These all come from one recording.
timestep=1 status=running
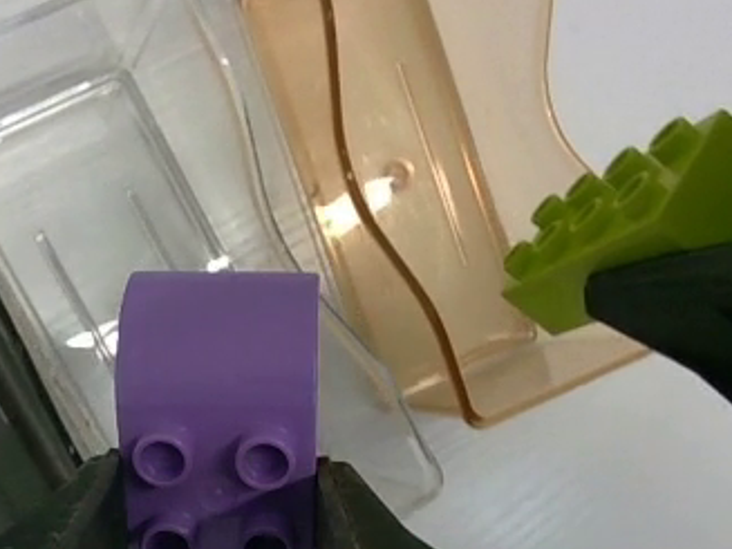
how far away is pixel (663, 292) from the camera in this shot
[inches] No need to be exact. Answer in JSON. {"answer_in": 7}
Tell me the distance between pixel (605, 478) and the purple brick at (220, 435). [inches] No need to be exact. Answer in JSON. {"answer_in": 10}
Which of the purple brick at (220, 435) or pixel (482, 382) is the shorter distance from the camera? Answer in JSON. {"answer": "purple brick at (220, 435)"}
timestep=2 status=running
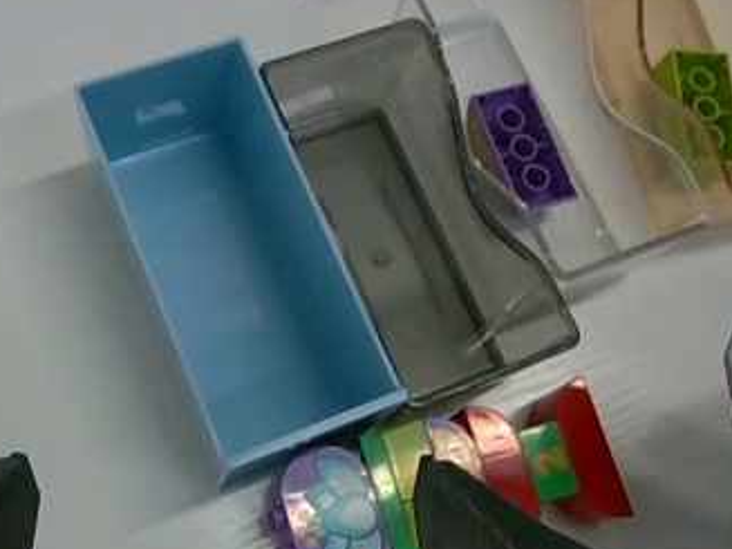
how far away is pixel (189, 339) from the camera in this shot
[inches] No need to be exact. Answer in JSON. {"answer_in": 15}
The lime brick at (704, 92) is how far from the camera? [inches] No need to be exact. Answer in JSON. {"answer_in": 19}
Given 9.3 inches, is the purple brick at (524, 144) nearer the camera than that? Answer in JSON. {"answer": false}
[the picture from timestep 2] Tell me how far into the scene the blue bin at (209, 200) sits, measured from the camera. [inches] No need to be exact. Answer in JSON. {"answer_in": 16}
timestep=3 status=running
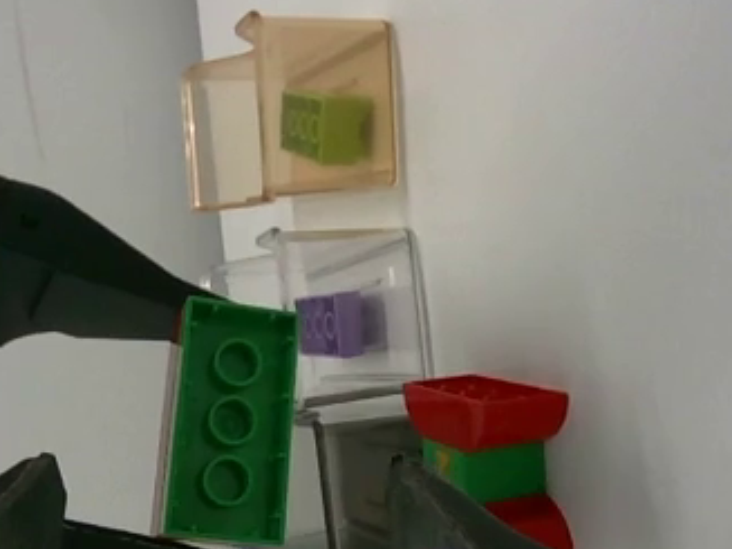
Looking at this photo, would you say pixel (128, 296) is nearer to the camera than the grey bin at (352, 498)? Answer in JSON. {"answer": true}
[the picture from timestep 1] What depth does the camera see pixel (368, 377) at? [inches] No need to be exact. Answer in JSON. {"answer_in": 12}
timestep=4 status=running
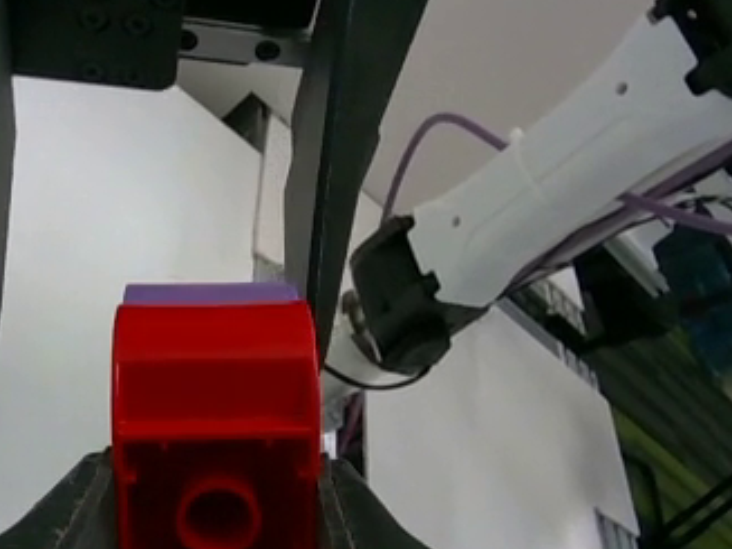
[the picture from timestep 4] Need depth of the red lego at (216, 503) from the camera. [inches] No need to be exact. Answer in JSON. {"answer_in": 5}
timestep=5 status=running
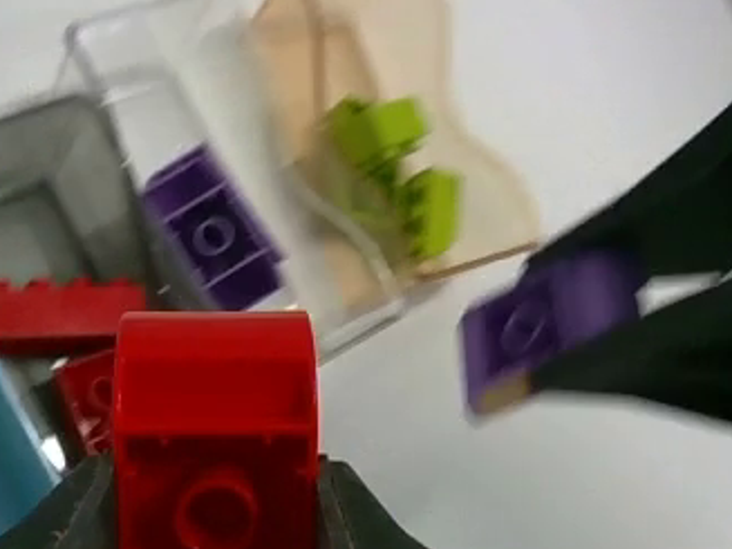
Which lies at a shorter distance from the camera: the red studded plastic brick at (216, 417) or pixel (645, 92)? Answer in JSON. {"answer": "red studded plastic brick at (216, 417)"}
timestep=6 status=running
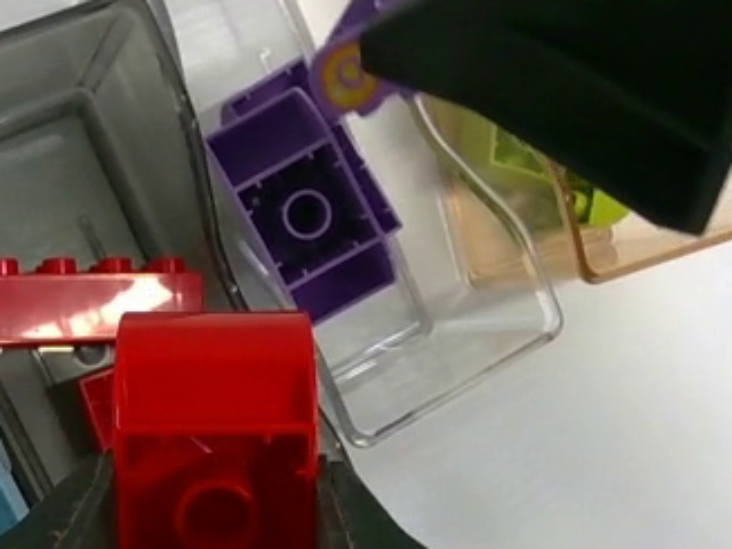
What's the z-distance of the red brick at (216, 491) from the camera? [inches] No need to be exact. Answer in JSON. {"answer_in": 5}
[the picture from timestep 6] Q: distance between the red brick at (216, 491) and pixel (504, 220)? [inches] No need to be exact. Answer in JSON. {"answer_in": 8}
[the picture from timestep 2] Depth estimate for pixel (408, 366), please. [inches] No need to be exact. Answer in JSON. {"answer_in": 16}
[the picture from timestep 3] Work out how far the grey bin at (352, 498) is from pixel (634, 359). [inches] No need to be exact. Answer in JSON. {"answer_in": 5}
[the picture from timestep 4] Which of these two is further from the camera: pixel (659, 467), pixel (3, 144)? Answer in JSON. {"answer": "pixel (659, 467)"}
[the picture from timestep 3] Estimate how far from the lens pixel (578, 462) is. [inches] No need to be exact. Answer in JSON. {"answer_in": 12}
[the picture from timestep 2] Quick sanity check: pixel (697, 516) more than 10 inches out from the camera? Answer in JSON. {"answer": true}
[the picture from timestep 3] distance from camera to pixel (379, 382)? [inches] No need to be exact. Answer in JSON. {"answer_in": 17}
